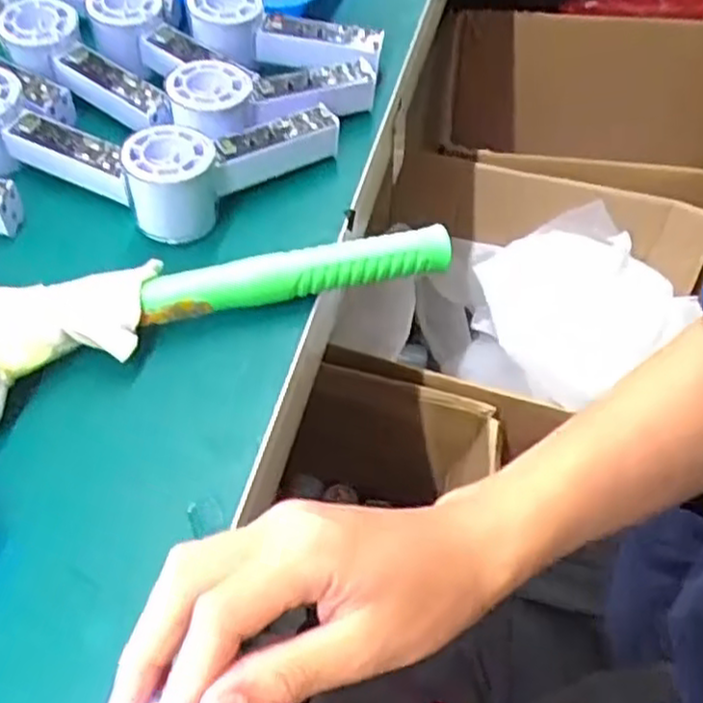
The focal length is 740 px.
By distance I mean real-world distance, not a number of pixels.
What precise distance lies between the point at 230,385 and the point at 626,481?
0.715ft

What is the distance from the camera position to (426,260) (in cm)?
46.0

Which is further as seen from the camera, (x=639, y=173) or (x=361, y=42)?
(x=639, y=173)

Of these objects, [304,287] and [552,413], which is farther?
[552,413]

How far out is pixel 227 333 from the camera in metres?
0.445

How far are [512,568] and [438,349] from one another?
0.853m

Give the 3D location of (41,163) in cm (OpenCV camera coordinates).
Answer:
(-21.7, -13.2, 52.2)

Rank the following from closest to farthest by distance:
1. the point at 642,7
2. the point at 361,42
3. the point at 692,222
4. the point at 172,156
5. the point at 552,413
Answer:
the point at 172,156 < the point at 361,42 < the point at 552,413 < the point at 692,222 < the point at 642,7

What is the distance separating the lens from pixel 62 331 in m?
0.421

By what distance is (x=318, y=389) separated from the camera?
0.888m

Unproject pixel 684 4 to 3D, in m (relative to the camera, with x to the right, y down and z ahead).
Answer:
(0.594, -0.620, 1.330)

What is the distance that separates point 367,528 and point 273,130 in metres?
0.326

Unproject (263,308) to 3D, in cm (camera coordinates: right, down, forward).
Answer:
(-5.4, -2.6, 45.4)

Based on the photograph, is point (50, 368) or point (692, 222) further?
point (692, 222)

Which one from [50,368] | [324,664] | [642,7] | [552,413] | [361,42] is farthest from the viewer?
[642,7]

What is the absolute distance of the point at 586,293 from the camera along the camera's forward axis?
3.197ft

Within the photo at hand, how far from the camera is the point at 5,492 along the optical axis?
40.2 centimetres

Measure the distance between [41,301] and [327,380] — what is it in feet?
1.552

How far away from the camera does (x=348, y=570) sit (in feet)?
0.890

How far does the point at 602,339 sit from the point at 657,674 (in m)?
0.582

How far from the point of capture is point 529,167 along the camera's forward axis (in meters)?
1.012

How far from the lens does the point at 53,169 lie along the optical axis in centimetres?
52.0

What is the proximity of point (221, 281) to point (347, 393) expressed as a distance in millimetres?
453
